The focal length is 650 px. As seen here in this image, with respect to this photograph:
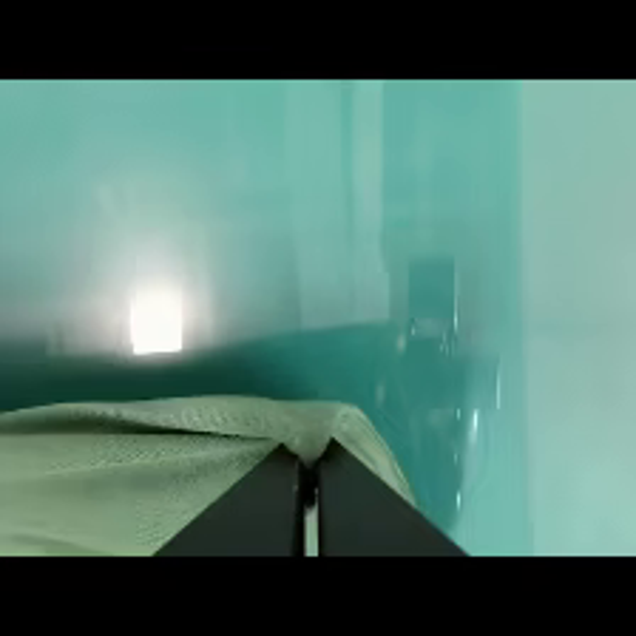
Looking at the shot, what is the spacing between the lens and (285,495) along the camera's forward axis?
12.7 cm

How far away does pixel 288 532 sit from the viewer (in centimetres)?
11.2

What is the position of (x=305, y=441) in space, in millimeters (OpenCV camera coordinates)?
(7, 22, 161)

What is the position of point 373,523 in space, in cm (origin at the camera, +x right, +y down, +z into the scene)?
(1.7, 3.0, 11.6)

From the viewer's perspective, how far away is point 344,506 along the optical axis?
124 mm

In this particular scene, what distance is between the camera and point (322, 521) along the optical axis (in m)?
0.124

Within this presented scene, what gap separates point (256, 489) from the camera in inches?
5.08

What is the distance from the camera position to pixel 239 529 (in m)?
0.112

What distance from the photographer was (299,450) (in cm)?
15.4

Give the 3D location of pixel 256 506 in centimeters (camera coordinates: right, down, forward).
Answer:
(-0.4, 2.9, 12.1)

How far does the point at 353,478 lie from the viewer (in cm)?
13.6

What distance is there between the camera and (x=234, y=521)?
115 mm
